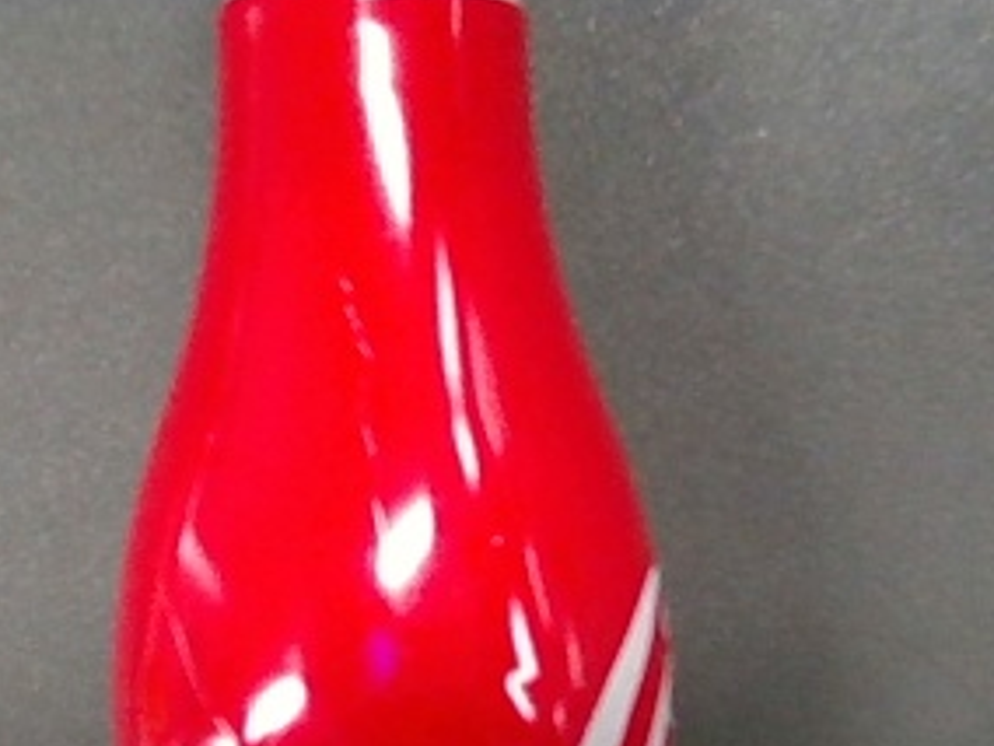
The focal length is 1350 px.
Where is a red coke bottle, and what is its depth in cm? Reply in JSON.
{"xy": [393, 646], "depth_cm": 10.5}
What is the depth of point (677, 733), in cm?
15.3
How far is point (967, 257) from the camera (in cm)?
14.3
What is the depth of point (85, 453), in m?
0.154
